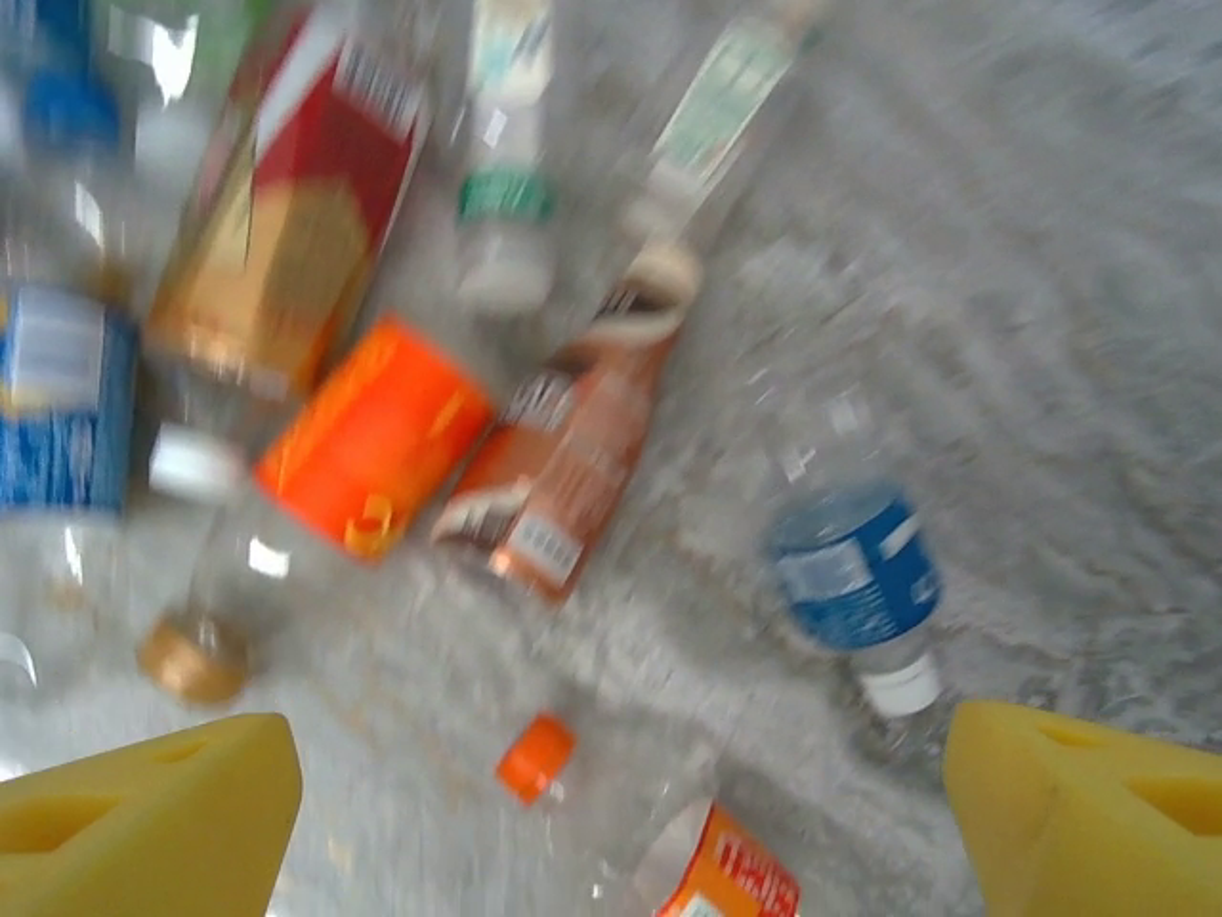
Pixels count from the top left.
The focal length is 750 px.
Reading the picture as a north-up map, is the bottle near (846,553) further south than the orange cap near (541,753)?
No.
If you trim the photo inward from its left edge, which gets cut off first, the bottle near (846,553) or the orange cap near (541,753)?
The orange cap.
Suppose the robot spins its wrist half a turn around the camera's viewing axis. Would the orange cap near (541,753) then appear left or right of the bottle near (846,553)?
Right.
